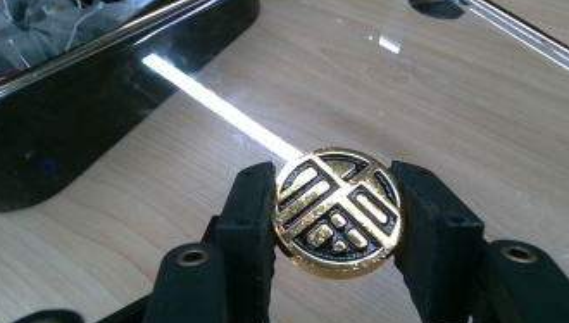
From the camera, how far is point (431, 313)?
~7 centimeters.
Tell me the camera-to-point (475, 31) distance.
~27 centimeters.
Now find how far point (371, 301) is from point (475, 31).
~21 centimeters.
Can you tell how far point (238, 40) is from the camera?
~29 centimeters.
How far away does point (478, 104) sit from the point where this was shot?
~23 centimeters.
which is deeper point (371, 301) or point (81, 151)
Point (81, 151).
